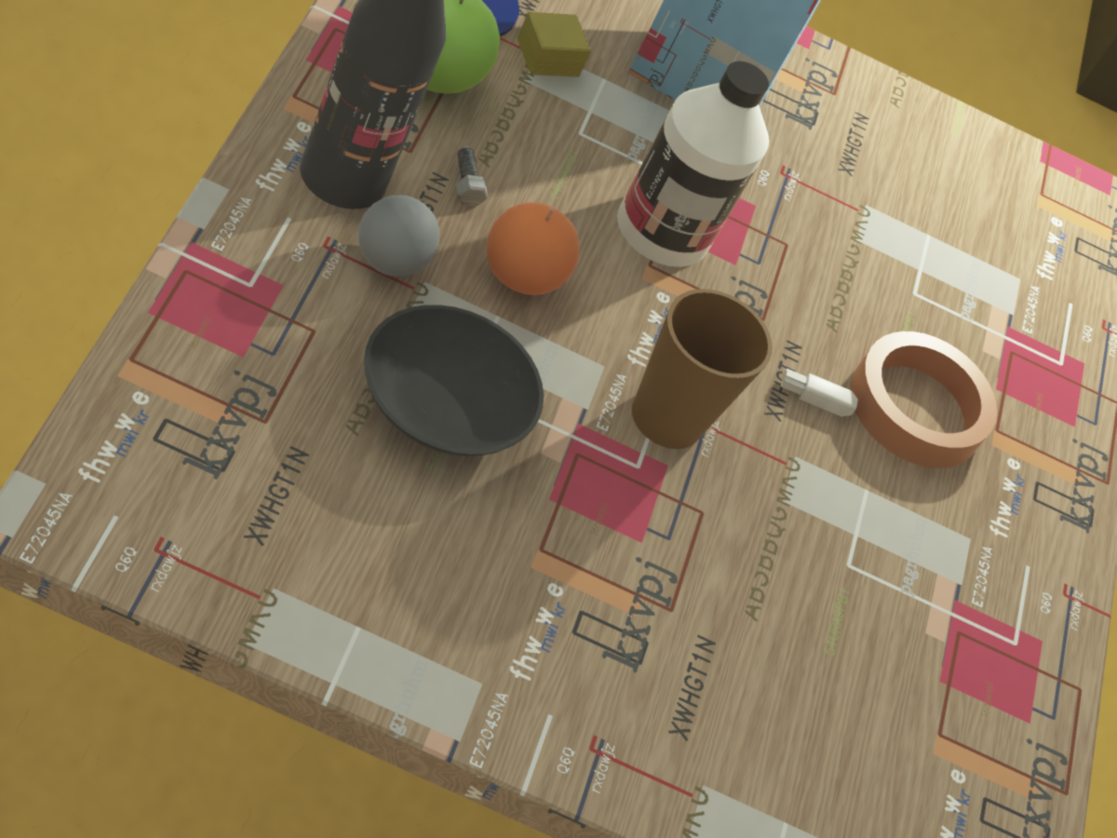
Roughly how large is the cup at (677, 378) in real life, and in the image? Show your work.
Real span ≈ 10.5 cm
Edges: (635, 424), (746, 305)
Apparent span = √((746 − 635)² + (424 − 305)²) = 163 px
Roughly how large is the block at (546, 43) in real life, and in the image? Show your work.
Real span ≈ 5.2 cm
Edges: (518, 42), (588, 46)
Apparent span = √((588 − 518)² + (46 − 42)²) = 70 px
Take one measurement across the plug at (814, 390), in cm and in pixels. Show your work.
Real span ≈ 5.3 cm
Edges: (783, 377), (856, 407)
Apparent span = √((856 − 783)² + (407 − 377)²) = 79 px
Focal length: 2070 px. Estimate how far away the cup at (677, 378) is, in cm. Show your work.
Distance = focal length × real span ÷ apparent span = 2070 × 10.5 ÷ 163 = 133.3 cm
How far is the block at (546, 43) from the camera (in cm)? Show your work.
Distance = focal length × real span ÷ apparent span = 2070 × 5.2 ÷ 70 = 153.8 cm
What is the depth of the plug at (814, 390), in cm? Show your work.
Distance = focal length × real span ÷ apparent span = 2070 × 5.3 ÷ 79 = 138.9 cm
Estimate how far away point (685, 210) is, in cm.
139.7
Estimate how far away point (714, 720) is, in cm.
121.7
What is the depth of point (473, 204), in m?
1.41
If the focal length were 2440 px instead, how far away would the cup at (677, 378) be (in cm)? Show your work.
Distance = focal length × real span ÷ apparent span = 2440 × 10.5 ÷ 163 = 157.2 cm
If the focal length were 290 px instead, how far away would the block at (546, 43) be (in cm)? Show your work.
Distance = focal length × real span ÷ apparent span = 290 × 5.2 ÷ 70 = 21.5 cm
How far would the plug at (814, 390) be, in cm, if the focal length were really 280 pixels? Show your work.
Distance = focal length × real span ÷ apparent span = 280 × 5.3 ÷ 79 = 18.8 cm
